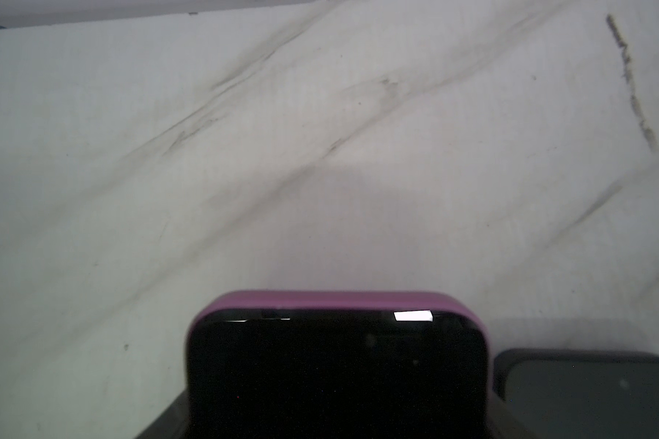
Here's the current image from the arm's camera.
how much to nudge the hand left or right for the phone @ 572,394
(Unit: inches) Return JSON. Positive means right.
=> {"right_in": 3.4}
